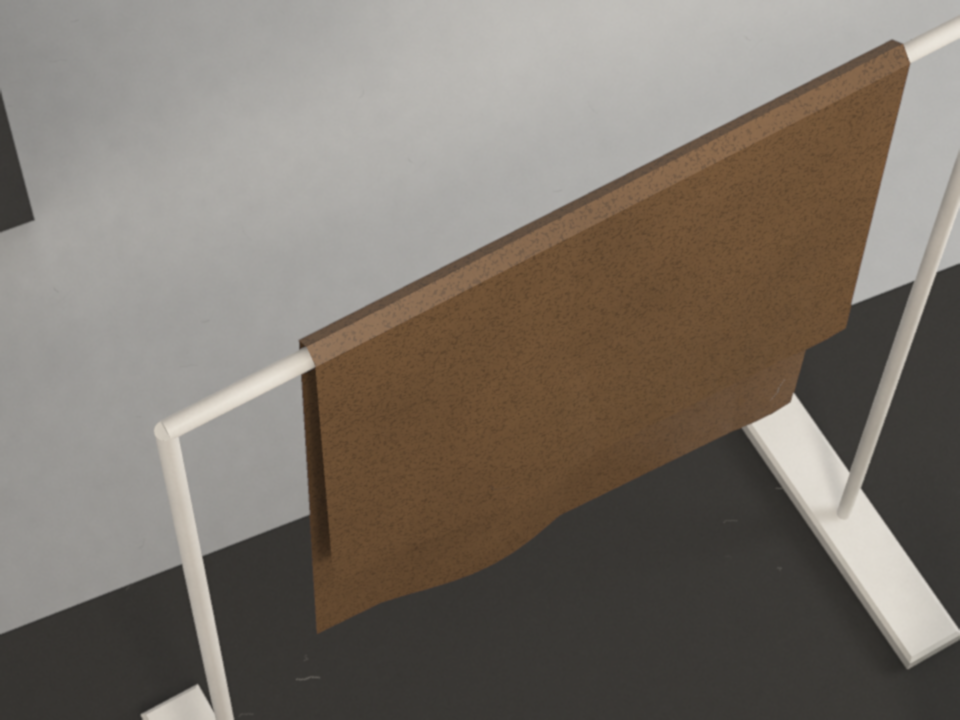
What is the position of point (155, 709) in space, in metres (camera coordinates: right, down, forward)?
(-0.152, 0.164, 1.300)

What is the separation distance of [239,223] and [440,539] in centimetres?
104.7

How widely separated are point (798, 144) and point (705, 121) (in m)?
1.244

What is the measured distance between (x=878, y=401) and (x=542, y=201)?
92.4 cm

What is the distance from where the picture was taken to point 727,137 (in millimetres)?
908

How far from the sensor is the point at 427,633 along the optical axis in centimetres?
133.1

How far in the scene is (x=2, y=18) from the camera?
2.199m

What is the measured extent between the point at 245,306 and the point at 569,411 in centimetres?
109.9

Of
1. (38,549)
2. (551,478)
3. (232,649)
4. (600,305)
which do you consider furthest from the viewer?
(38,549)

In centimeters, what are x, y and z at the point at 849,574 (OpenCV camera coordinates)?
(17.9, 10.4, 133.7)

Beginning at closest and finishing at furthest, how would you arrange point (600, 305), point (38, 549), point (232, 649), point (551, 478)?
point (600, 305), point (551, 478), point (232, 649), point (38, 549)

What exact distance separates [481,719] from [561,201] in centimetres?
87.4

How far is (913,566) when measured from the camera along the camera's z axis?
1339 mm

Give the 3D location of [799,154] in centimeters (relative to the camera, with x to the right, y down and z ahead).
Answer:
(10.8, -7.0, 93.7)

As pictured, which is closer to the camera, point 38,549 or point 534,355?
point 534,355

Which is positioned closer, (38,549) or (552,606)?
(552,606)

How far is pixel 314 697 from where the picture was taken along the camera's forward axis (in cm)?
131.6

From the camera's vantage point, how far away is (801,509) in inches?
53.39

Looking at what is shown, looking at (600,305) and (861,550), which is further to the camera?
(861,550)

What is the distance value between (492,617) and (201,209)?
85.4cm

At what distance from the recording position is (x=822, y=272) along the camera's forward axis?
103.2 cm

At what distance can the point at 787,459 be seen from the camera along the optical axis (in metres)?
1.362

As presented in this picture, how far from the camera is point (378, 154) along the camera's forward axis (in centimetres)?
214.9
